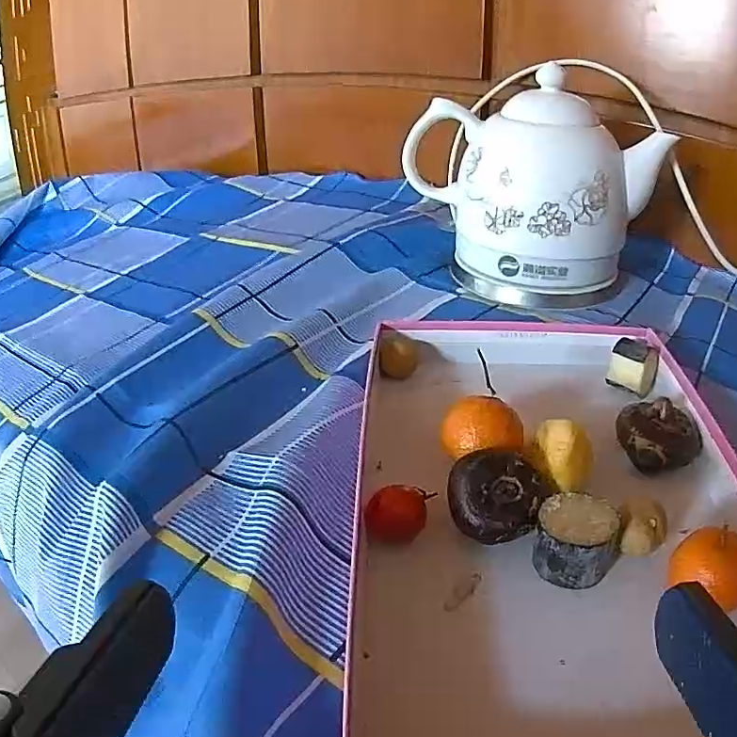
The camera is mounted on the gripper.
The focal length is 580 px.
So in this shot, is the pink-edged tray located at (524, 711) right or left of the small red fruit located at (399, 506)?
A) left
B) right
B)

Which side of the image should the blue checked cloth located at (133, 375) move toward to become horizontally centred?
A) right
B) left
A)

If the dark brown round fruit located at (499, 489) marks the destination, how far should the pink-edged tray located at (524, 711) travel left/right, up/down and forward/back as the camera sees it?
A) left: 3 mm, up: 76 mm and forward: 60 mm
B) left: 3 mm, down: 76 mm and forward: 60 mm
A)

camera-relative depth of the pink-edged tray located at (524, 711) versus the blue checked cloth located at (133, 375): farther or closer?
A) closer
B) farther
A)

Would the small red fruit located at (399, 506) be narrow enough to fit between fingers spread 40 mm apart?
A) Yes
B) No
A)

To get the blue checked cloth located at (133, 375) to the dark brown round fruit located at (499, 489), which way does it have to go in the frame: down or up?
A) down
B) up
A)

